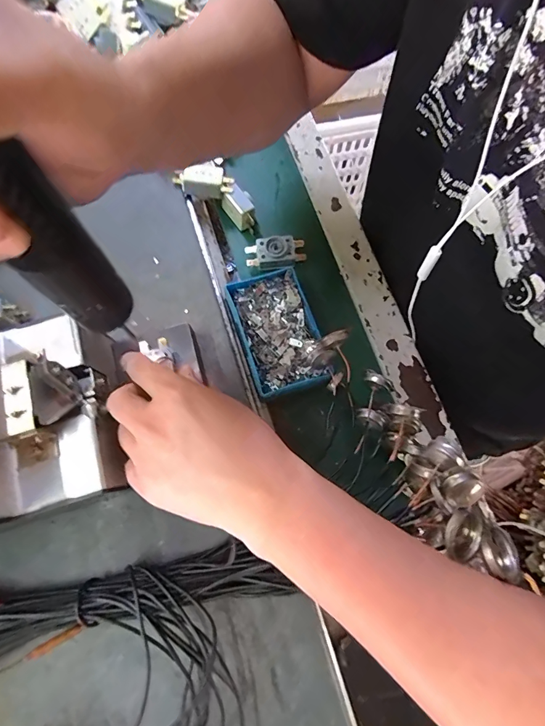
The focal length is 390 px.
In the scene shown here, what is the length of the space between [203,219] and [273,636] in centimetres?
38.3

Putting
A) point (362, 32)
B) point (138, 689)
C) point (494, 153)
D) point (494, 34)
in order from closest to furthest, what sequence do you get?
1. point (494, 34)
2. point (494, 153)
3. point (138, 689)
4. point (362, 32)

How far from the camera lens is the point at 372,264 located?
399 millimetres

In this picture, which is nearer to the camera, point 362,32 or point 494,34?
point 494,34

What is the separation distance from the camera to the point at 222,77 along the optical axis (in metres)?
0.220

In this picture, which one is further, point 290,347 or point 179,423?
point 290,347

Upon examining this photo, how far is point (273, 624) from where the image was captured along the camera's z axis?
0.950 feet

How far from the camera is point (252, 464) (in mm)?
215

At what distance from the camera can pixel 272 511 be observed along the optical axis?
0.208m

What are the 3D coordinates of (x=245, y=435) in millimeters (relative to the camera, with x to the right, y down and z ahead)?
(-16, 41, 221)

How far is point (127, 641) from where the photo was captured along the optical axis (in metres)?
0.288

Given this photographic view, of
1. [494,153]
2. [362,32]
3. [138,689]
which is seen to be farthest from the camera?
[362,32]

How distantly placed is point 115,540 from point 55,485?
92 mm

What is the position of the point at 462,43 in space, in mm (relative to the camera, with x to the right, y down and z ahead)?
(116, -195, 237)

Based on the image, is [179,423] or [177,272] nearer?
[179,423]

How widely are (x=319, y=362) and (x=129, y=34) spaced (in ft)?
1.340

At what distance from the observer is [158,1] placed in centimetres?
42.4

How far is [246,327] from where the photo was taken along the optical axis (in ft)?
1.217

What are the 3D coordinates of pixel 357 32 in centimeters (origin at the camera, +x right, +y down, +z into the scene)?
(6.8, -26.3, 31.0)

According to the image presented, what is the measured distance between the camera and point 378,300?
38.9 cm

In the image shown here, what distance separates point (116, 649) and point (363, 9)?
51.9 centimetres

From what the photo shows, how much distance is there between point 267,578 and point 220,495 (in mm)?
94

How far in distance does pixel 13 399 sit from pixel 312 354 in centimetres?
21.1
